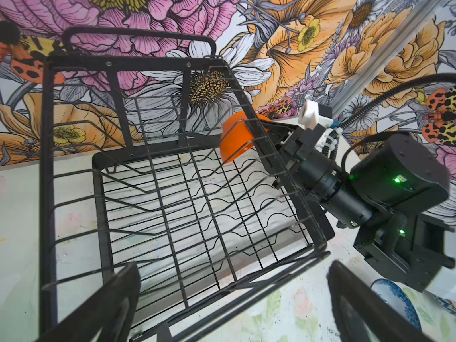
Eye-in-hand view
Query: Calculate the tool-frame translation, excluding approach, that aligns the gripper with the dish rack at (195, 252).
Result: You'd move 7.4 cm to the left and 22.1 cm down.
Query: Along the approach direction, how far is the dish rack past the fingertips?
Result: Still 20.1 cm.
